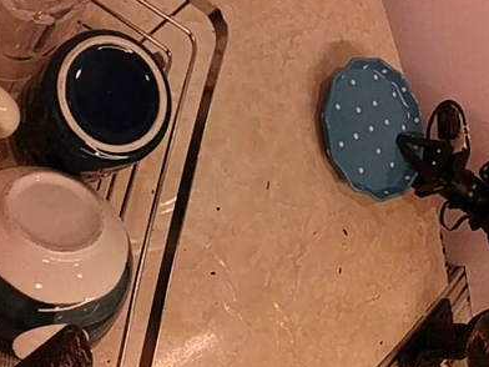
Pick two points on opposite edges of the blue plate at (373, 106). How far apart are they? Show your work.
Actual size ≈ 19.4 cm
Edges: (372, 59), (372, 196)
Size in pixels = 196 - 59 = 137 px
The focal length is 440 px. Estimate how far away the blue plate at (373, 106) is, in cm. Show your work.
Depth = focal length * actual size / size in pixels = 440 * 19.4 / 137 = 62.3 cm
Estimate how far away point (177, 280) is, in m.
0.368
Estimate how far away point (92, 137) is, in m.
0.225
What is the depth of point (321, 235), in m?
0.518
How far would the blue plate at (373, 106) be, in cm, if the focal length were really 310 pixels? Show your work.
Depth = focal length * actual size / size in pixels = 310 * 19.4 / 137 = 43.9 cm
